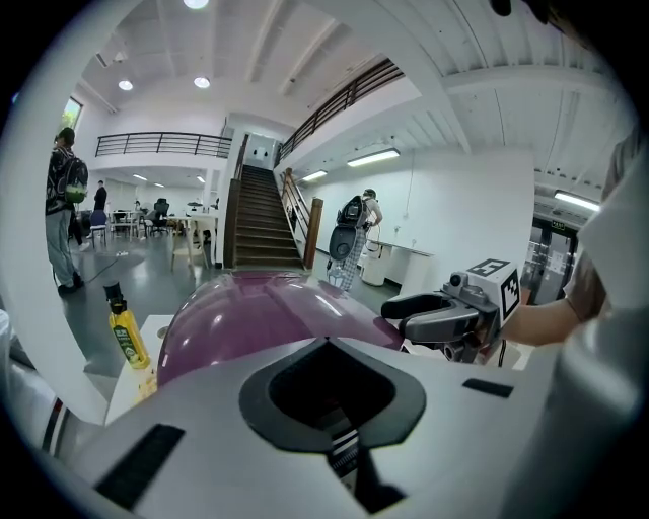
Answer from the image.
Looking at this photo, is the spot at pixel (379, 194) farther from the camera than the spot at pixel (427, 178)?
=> Yep.
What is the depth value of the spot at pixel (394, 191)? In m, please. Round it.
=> 2.7 m from the camera.
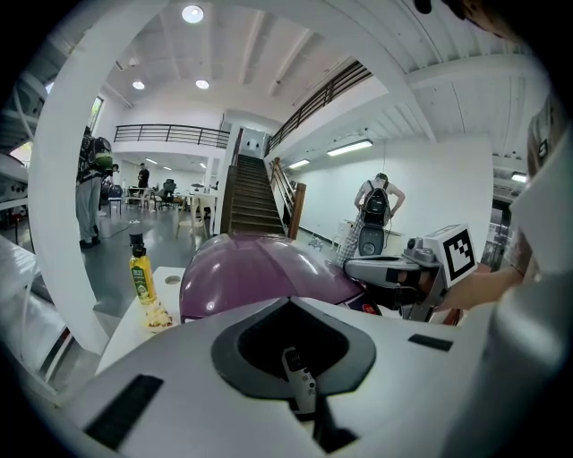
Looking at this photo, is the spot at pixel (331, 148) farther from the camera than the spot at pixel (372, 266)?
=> Yep.
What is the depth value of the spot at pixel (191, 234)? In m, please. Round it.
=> 2.3 m from the camera.
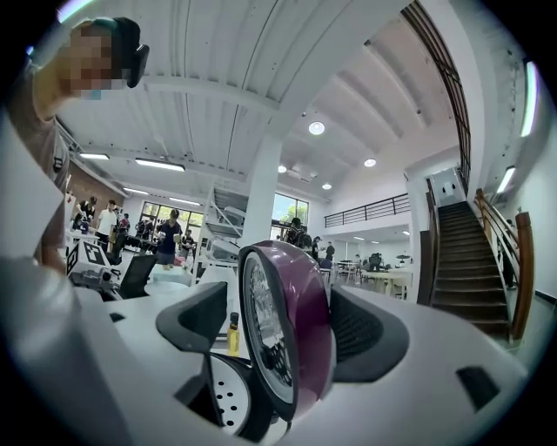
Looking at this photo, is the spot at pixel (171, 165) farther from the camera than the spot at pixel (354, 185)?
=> Nope.
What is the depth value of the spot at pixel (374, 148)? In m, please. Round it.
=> 5.3 m from the camera.
